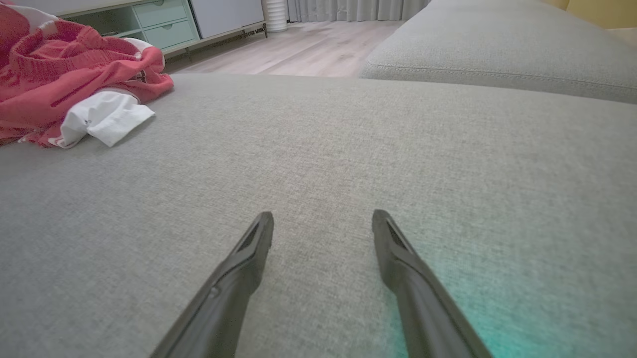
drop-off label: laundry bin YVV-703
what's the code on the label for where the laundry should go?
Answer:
the code is YVV-703.
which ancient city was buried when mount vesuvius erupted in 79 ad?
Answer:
pompeii was buried by the eruption, along with nearby herculaneum.
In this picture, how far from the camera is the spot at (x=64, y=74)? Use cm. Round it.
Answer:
21 centimeters
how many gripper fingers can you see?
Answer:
there are two gripper fingers in view.
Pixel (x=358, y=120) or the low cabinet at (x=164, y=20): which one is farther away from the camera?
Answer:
The low cabinet at (x=164, y=20)
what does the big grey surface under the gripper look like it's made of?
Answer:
woven fabric
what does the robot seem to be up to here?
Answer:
it looks like it may be about to pick up or tidy the clothing on the sofa, though the gripper isn't holding anything yet.
